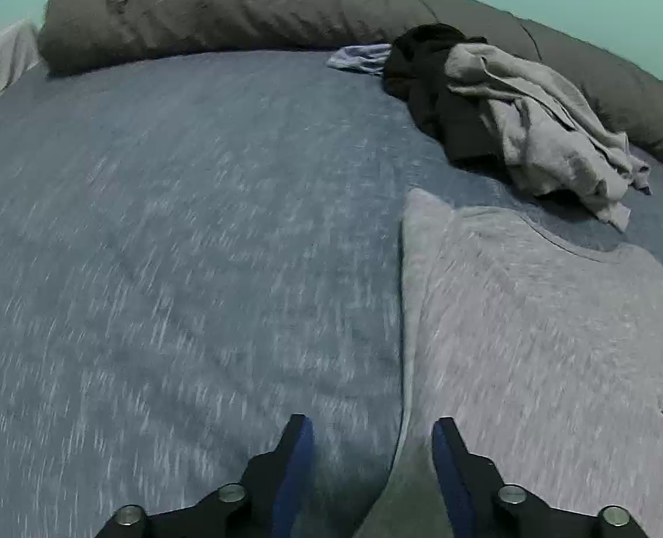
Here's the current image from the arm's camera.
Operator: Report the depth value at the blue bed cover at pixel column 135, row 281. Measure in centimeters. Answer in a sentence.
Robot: The blue bed cover at pixel column 135, row 281 appears at a camera distance of 21.3 centimeters.
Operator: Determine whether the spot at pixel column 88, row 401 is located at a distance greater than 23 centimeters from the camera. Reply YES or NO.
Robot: NO
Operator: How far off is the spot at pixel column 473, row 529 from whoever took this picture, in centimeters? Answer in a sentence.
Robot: From the viewpoint of this photo, the spot at pixel column 473, row 529 is 5.8 centimeters away.
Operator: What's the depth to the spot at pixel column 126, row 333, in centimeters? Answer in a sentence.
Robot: Measured from the camera, the spot at pixel column 126, row 333 is 18.8 centimeters away.
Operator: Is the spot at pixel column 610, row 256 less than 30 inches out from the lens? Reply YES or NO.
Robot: YES
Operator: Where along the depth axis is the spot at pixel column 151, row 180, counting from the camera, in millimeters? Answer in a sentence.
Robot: The spot at pixel column 151, row 180 is at a depth of 280 millimeters.
